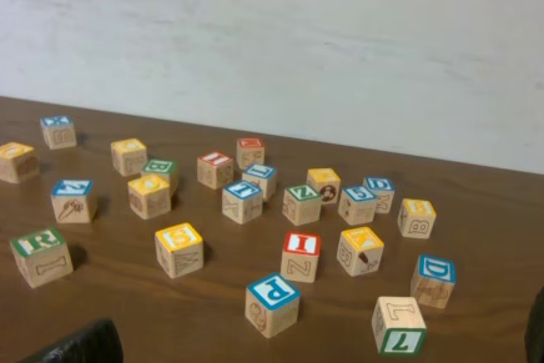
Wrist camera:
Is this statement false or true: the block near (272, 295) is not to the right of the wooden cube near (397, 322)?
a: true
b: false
a
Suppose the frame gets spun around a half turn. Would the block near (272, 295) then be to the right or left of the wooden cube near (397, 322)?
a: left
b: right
b
